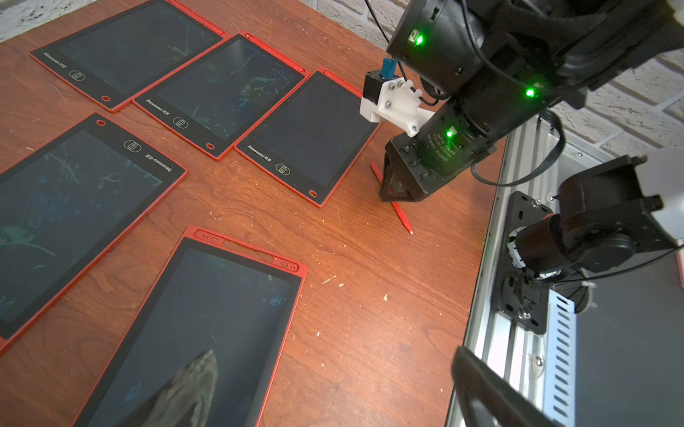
is the tablet at column 306, row 136 on the gripper's right side
Answer: No.
Measure how far the stylus at column 401, row 218 is from the gripper's fingertips. (Unit: cm)
Answer: Approx. 25.0 cm.
How far to go forward till I'm level with the tablet at column 306, row 136? (Unit: cm)
Answer: Approx. 29.8 cm.
